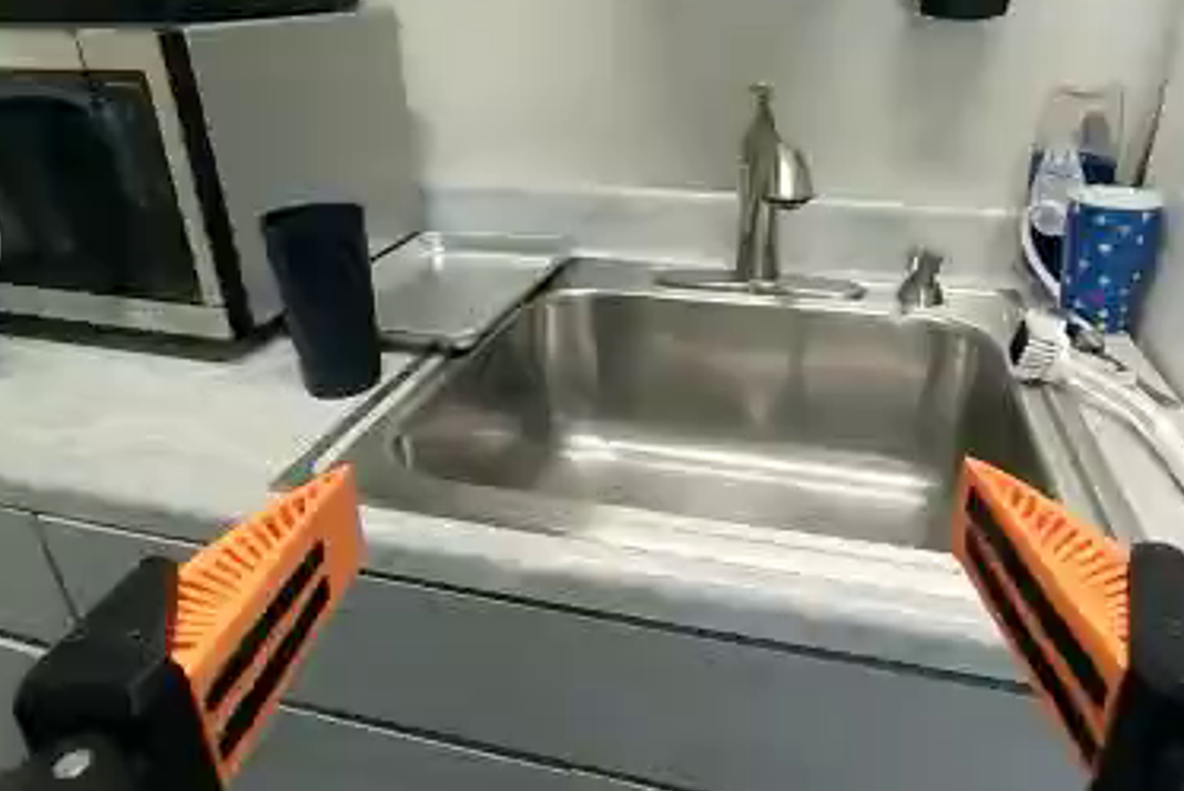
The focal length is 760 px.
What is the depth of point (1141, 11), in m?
0.817
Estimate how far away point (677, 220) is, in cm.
102.7
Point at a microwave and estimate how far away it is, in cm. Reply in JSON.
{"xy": [131, 147], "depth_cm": 69.4}
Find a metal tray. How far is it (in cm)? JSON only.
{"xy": [449, 290], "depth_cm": 95.6}
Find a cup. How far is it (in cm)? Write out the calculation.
Pixel: (315, 243)
Endpoints: (284, 306), (372, 292)
Size in the image = sqrt((372 - 284)^2 + (306 - 292)^2) = 89 px
True size: about 7.6 cm
Distance = focal length * true size / size in the image = 760 * 7.6 / 89 = 64.9 cm
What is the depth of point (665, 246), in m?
1.043
